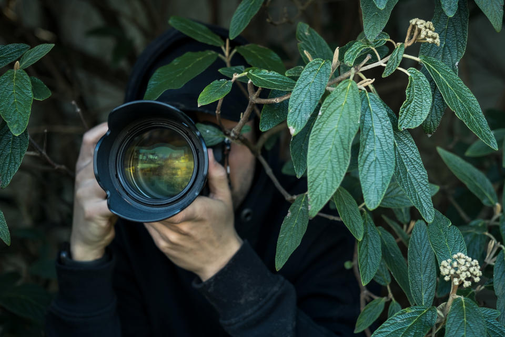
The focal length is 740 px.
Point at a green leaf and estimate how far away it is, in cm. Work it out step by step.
Location: (332, 143)
Opposite edges: (314, 216), (346, 80)
Apparent size = √((346 − 314)² + (216 − 80)²) = 140 px
Real size ≈ 9.7 cm
Depth = focal length × real size / apparent size = 740 × 9.7 / 140 = 51.3 cm
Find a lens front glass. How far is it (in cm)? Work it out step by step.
Location: (159, 164)
Opposite edges: (141, 195), (177, 131)
Apparent size = √((177 − 141)² + (195 − 131)²) = 73 px
Real size ≈ 6.9 cm
Depth = focal length × real size / apparent size = 740 × 6.9 / 73 = 69.9 cm
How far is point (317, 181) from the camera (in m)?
0.509
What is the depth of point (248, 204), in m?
0.875
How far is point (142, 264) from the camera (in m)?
0.931
